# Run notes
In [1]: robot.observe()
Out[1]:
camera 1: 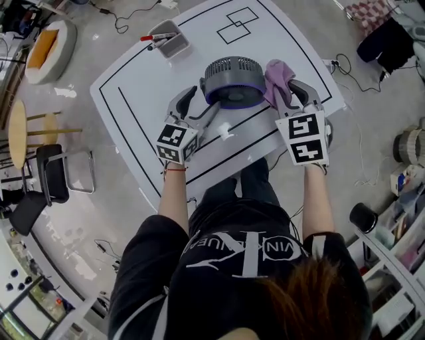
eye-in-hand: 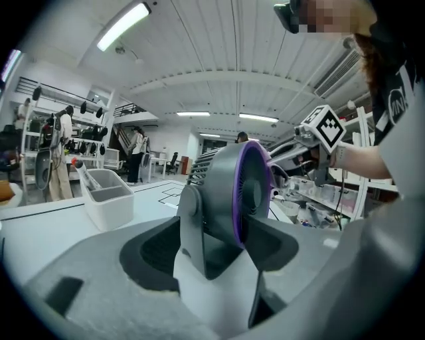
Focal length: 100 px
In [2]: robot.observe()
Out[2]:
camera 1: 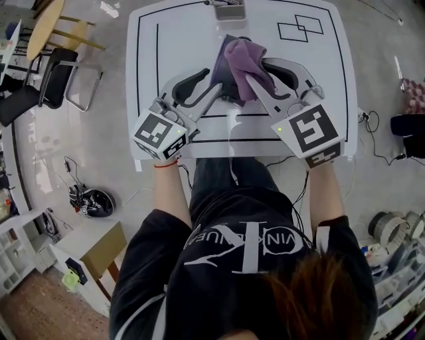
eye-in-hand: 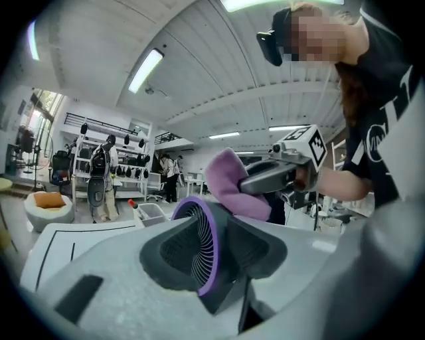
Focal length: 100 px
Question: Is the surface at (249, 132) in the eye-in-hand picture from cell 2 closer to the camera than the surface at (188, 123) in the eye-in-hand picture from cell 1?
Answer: Yes.

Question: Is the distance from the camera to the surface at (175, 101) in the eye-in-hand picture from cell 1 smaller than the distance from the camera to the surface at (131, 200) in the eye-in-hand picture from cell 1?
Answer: No.

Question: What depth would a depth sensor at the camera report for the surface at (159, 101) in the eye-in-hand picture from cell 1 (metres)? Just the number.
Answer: 3.11

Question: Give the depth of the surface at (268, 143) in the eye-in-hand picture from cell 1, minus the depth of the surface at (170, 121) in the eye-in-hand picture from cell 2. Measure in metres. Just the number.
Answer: 1.98

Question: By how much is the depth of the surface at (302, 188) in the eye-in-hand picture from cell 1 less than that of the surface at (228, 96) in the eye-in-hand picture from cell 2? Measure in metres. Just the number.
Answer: 0.36

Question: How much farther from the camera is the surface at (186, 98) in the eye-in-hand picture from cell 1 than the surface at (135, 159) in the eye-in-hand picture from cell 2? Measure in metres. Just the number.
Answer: 0.47

